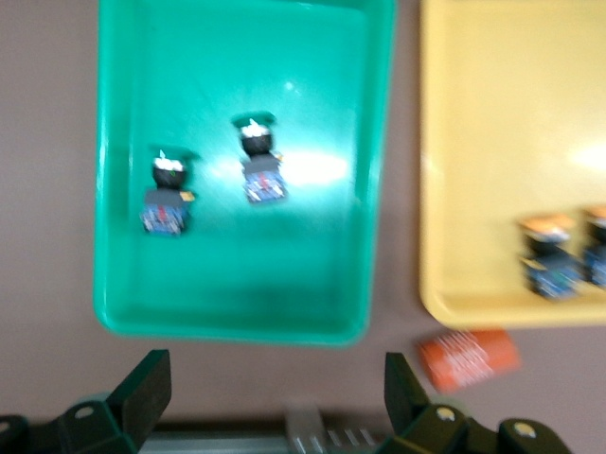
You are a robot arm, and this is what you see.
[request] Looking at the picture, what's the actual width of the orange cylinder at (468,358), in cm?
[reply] Around 4.7 centimeters, I'd say.
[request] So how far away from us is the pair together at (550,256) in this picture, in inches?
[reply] 13.9 inches or so.
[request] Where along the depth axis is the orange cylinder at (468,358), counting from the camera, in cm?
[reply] The orange cylinder at (468,358) sits about 34.4 centimeters away.
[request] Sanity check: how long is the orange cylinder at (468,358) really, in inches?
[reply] Maybe 3.4 inches.
